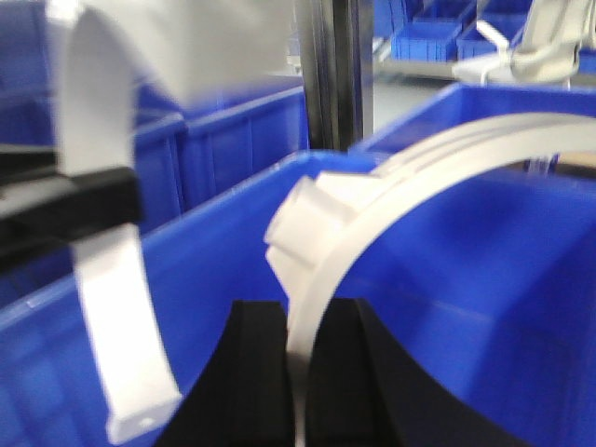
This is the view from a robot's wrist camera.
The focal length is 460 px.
The point at 243,403 lies at roughly eight centimetres from the camera.
The camera sees the point at 121,361 at a depth of eighteen centimetres.
From the lens, the point at 586,325 is about thirty-nine centimetres away.
